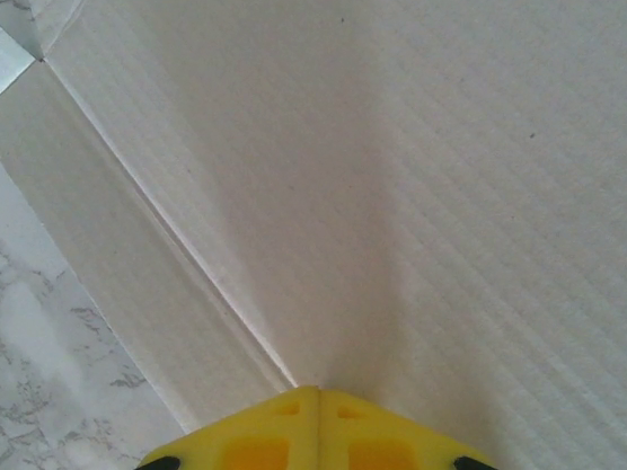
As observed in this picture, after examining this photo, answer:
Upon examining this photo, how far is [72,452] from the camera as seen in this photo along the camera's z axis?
124mm

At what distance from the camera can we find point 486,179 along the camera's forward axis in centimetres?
8.5

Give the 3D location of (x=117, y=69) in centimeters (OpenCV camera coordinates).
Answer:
(-5.2, -4.4, 11.8)

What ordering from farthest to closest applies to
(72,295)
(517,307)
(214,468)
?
1. (72,295)
2. (517,307)
3. (214,468)

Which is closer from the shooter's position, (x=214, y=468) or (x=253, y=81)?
(x=214, y=468)

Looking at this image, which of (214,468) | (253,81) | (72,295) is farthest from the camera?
(72,295)

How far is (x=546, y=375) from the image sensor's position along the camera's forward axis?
3.20 inches

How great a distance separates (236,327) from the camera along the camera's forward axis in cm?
10.5

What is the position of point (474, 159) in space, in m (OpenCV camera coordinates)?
(0.031, -0.015, 0.086)

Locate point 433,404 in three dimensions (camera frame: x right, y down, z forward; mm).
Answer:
(24, 34, 89)

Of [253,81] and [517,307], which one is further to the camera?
[253,81]

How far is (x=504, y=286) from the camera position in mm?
84

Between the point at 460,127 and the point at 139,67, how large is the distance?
3.25 inches

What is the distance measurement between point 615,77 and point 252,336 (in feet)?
0.291

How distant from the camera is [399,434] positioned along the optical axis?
7.0cm

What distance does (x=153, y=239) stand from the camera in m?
0.113

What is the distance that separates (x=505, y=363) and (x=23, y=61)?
150 mm

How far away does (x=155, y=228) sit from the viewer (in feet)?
0.371

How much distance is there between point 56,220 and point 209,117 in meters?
0.055

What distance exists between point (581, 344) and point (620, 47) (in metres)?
0.053

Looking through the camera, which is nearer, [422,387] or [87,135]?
[422,387]

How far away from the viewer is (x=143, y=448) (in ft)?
0.378

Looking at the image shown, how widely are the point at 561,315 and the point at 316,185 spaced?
5.4 cm
